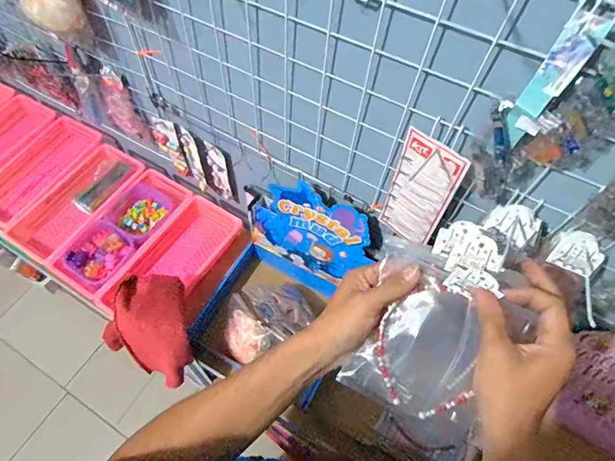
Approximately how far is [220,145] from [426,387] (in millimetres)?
543

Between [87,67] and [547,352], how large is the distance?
0.88 m

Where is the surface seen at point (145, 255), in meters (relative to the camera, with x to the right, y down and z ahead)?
(-0.333, 0.051, 0.841)

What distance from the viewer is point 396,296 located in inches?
16.95

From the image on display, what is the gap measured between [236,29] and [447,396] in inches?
20.37

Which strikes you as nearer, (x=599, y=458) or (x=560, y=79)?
(x=560, y=79)

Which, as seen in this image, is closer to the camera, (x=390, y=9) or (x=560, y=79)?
(x=560, y=79)

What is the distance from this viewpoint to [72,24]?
66.4 cm

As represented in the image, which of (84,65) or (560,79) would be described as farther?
(84,65)

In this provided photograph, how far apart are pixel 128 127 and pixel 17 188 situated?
34.8 centimetres

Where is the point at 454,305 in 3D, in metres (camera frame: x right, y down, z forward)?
(0.148, 0.077, 0.433)

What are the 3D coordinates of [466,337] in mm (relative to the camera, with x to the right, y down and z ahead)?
(160, 109, 431)

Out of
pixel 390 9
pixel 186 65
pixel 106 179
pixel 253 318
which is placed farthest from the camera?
pixel 106 179

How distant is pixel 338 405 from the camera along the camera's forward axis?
2.553ft

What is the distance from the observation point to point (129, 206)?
2.983 ft

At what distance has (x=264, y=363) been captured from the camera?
0.44 metres

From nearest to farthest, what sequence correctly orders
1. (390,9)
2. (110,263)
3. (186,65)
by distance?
(390,9) → (186,65) → (110,263)

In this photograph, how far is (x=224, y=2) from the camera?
20.90 inches

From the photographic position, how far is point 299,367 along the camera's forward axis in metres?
0.44

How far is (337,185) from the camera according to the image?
69.5cm

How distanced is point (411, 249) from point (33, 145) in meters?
0.95

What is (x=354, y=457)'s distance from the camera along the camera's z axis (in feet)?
2.44

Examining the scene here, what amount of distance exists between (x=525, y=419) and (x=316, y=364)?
0.20m
